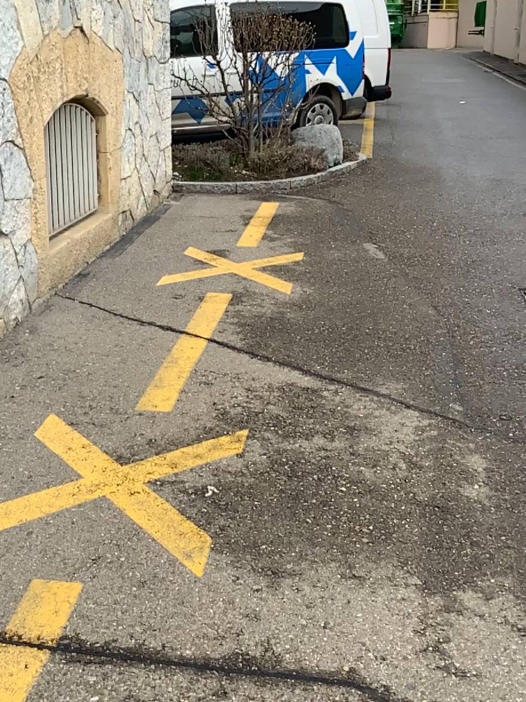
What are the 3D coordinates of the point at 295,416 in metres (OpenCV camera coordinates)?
(0.13, 0.26, 3.84)

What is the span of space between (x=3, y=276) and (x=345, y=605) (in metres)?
2.75

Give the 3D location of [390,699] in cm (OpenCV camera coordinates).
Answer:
(29, 81, 229)

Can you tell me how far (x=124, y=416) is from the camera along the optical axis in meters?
3.79

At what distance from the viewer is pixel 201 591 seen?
8.74ft

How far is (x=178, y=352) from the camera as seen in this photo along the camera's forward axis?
443cm

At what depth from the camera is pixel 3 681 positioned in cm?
228

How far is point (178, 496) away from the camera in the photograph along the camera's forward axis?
3163 mm

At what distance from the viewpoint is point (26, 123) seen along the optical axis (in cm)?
476

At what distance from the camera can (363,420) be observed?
3.83m

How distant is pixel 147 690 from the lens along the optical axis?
2280 millimetres

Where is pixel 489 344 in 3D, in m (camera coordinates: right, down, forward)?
(1.10, -0.04, 4.75)

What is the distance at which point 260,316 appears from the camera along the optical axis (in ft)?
16.3
